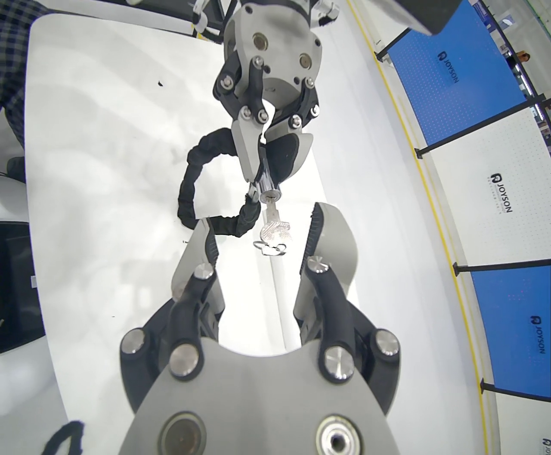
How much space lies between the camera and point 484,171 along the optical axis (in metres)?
2.299

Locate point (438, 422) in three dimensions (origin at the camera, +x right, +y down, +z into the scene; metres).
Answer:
(1.547, 1.800, 1.582)

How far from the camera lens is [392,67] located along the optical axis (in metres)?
2.862

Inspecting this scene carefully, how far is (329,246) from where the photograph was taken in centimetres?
8.8

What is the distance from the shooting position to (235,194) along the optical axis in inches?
17.25

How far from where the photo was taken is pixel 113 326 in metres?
0.291

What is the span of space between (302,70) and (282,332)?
0.441 m

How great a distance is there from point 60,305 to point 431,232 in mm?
3031

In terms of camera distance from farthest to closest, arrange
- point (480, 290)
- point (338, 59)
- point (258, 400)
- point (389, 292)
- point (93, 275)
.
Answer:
point (480, 290)
point (338, 59)
point (389, 292)
point (93, 275)
point (258, 400)

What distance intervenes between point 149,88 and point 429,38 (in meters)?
3.730

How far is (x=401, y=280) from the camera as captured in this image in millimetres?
1739

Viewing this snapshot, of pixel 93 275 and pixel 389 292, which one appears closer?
pixel 93 275

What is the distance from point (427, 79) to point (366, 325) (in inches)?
148.58

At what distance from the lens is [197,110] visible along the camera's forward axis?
0.438 meters

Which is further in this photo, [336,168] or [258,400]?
[336,168]

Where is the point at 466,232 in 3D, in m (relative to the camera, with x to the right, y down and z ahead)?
(2.729, 0.163, 2.595)

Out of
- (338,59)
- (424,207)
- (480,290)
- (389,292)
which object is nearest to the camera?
(389,292)

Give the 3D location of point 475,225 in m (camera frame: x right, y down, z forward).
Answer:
(2.773, 0.061, 2.501)

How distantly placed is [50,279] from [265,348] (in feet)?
1.199

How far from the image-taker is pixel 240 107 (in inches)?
5.97

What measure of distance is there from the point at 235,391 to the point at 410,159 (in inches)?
125.18

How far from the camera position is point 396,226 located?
191.3cm

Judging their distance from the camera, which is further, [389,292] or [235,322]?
[389,292]
